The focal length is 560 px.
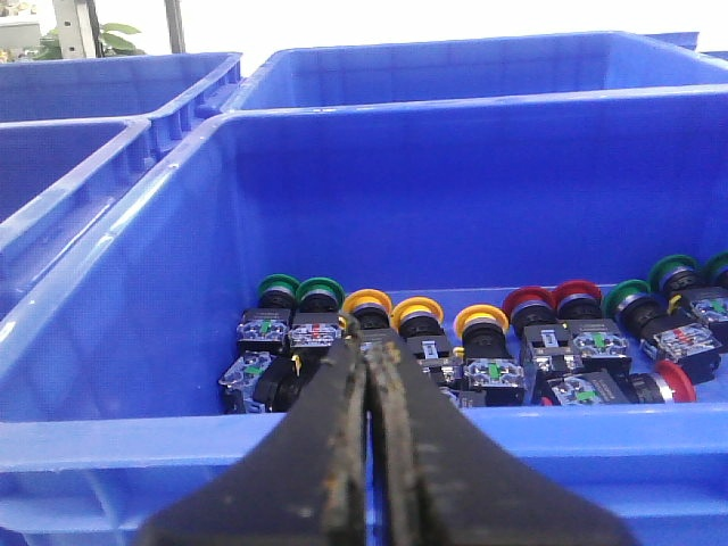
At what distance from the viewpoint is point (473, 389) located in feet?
1.118

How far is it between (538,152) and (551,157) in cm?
1.0

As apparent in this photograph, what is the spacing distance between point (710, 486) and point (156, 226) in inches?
9.77

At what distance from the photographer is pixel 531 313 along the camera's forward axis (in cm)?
38.9

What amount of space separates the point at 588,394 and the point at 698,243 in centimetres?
19.9

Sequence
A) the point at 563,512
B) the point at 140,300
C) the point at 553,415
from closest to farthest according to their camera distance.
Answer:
the point at 563,512
the point at 553,415
the point at 140,300

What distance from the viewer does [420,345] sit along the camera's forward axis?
36.3 cm

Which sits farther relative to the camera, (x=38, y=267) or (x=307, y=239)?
(x=307, y=239)

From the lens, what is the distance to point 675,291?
0.413 m

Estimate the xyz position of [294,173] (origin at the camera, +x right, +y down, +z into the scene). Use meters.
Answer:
(-0.054, -0.057, 0.426)

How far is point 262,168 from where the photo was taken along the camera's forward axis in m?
0.424

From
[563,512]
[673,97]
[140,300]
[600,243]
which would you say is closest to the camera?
[563,512]

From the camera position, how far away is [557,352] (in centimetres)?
35.5

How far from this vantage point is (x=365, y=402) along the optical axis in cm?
11.0

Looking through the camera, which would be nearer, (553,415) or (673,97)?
(553,415)

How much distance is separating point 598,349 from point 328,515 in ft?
1.131

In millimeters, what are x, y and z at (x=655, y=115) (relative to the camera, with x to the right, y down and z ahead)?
(207, -94, 401)

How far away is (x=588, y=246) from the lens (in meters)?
0.451

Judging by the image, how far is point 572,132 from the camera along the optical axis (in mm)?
407

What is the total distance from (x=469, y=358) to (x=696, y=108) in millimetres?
242

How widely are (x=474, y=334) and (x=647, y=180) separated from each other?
182 millimetres

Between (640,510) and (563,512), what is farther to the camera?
(640,510)

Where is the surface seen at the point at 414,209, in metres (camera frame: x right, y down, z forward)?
(0.039, -0.030, 0.438)
